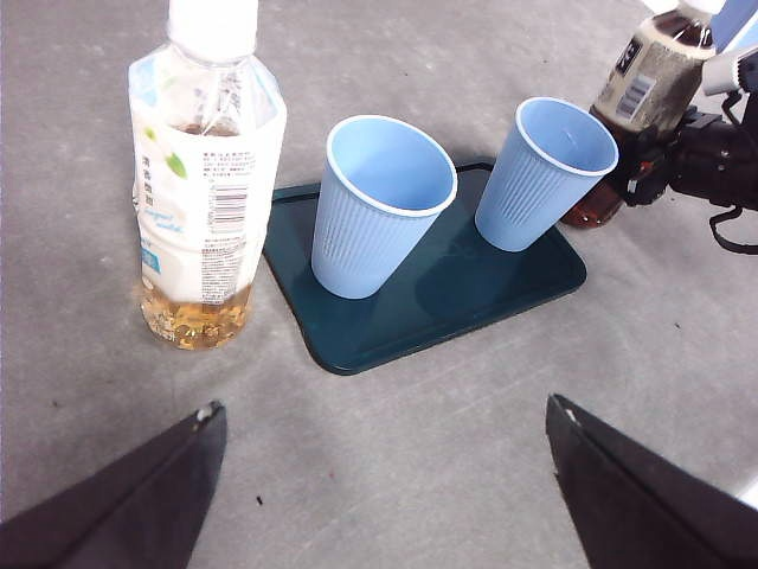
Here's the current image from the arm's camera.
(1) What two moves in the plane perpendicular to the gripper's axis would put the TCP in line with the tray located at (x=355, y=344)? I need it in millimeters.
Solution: 23 millimeters left / 94 millimeters down
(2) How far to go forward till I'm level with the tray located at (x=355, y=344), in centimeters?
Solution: about 22.2 centimeters
